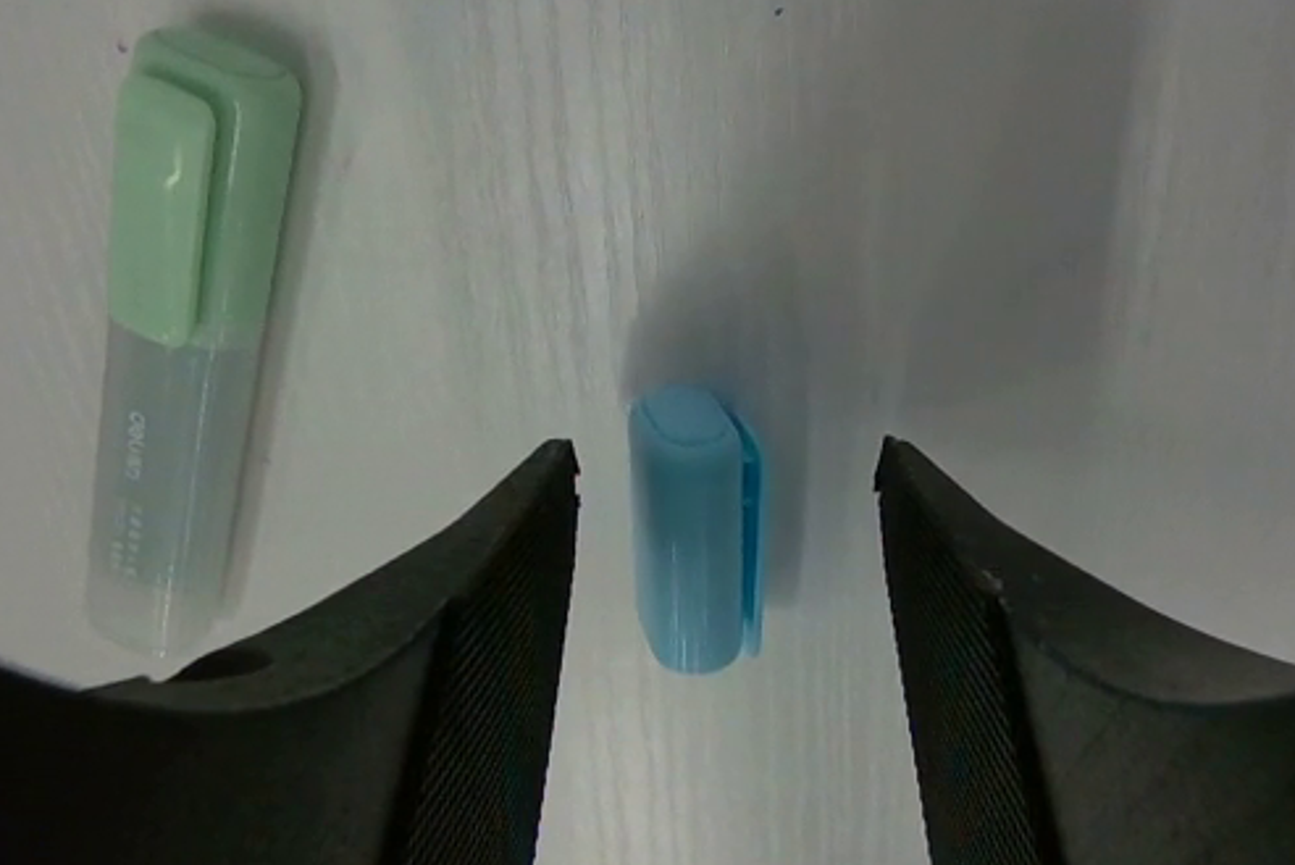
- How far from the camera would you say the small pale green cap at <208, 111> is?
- 13.9 cm.
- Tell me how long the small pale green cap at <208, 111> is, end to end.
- 4.7 cm.
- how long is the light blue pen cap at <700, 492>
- 4.4 cm.
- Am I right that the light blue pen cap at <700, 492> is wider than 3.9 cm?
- No.
